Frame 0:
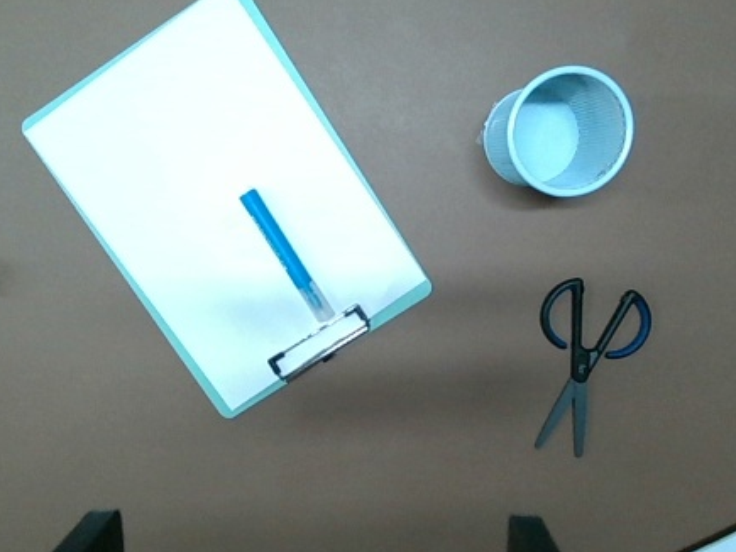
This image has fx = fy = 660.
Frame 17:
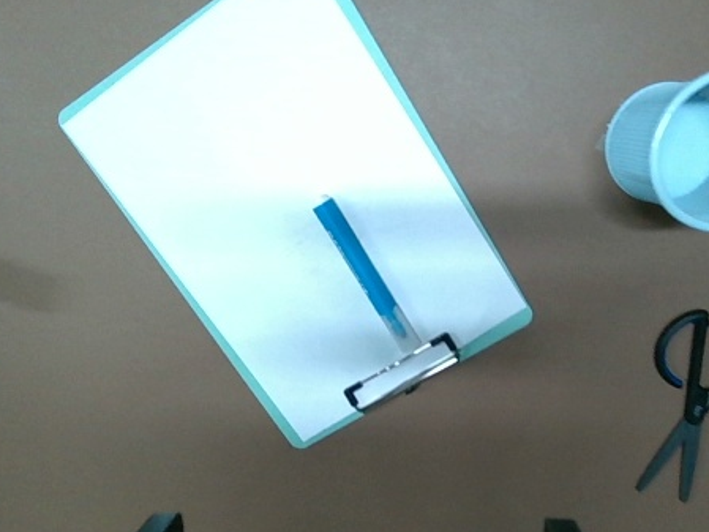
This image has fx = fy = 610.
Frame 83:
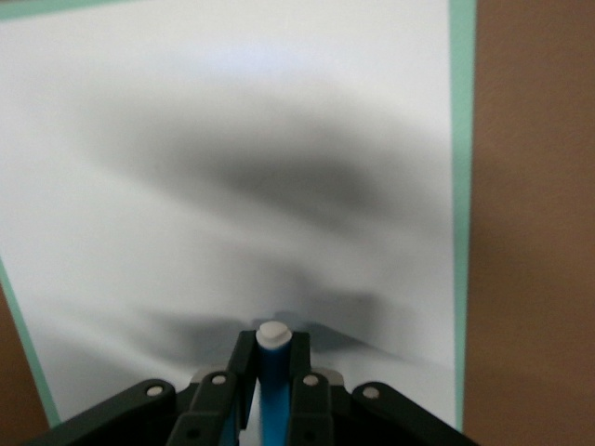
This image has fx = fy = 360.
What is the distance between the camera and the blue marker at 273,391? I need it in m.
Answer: 0.151
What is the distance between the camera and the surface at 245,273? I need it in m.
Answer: 0.168
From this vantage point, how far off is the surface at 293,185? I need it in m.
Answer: 0.157
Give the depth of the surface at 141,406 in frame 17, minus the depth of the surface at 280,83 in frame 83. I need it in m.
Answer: 0.361
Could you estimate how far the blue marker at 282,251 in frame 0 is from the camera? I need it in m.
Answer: 0.553
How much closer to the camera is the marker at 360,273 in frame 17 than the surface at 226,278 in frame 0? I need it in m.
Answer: 0.121
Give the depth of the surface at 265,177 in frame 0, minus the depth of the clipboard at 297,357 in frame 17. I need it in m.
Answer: 0.078
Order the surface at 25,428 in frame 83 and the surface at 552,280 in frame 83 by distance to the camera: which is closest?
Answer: surface at 552,280 in frame 83
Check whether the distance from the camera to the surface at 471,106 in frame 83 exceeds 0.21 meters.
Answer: No.
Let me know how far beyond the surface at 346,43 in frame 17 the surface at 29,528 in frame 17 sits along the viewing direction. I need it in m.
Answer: 0.112
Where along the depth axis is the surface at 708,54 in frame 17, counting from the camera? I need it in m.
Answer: 0.405
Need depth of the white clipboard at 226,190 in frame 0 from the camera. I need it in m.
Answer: 0.560
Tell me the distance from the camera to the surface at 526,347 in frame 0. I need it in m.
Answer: 0.582
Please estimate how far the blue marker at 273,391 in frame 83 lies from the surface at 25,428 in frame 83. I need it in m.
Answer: 0.155
